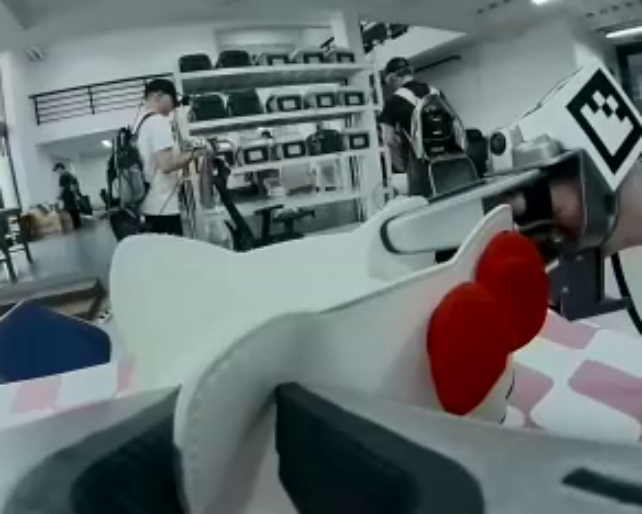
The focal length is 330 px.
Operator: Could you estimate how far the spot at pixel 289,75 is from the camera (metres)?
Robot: Approximately 2.96m
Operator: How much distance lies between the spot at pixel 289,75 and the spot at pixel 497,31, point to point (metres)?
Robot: Approximately 4.30m
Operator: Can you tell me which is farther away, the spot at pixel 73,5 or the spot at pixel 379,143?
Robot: The spot at pixel 379,143
